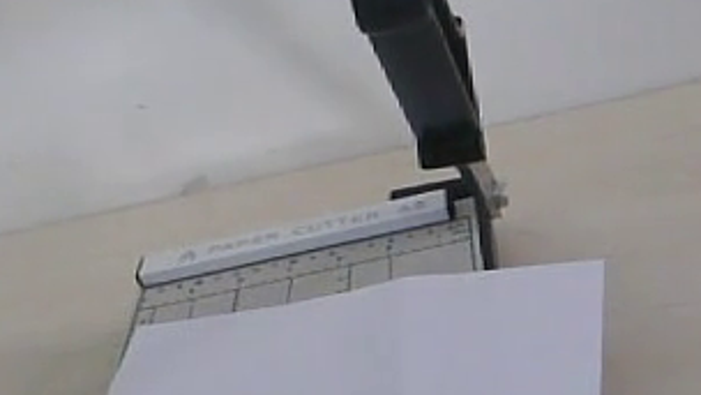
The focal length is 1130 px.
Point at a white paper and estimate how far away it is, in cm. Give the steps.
Position in the image: (469, 354)
Opposite edges: (112, 389), (599, 355)
Apparent size = √((599 − 112)² + (389 − 355)²) = 488 px
Actual size ≈ 21.6 cm
Distance from the camera = focal length × actual size ÷ apparent size = 1130 × 21.6 ÷ 488 = 50.0 cm
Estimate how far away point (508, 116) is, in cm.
69.0
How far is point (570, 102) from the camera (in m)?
0.682
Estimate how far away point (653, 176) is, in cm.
60.1
